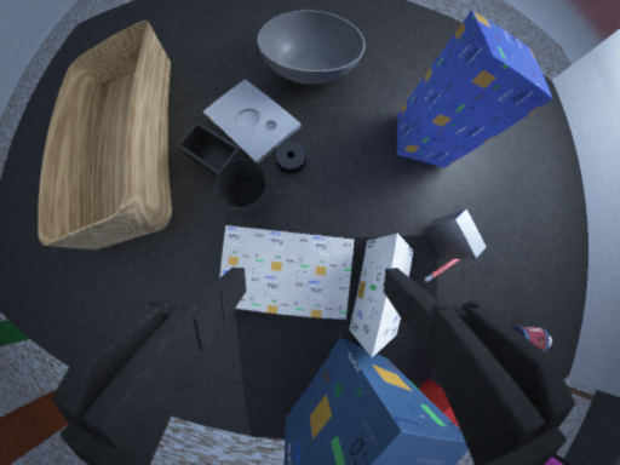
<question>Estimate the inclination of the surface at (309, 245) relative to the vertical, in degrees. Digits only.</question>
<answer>90</answer>
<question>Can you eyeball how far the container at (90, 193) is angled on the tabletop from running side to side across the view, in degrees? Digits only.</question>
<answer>77</answer>
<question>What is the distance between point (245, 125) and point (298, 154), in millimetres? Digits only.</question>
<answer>103</answer>
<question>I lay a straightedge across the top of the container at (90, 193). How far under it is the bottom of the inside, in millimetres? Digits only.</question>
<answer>112</answer>
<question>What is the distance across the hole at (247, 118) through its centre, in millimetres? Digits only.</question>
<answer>39</answer>
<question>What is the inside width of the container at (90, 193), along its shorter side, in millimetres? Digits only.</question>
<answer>194</answer>
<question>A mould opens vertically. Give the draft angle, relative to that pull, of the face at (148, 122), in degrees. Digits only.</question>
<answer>0</answer>
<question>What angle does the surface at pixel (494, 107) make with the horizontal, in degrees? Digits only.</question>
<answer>90</answer>
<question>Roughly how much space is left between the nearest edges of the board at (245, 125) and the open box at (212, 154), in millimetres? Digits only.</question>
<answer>6</answer>
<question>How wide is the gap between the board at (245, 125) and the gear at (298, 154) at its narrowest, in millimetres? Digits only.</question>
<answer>8</answer>
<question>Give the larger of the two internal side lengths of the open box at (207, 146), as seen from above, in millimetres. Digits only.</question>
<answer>76</answer>
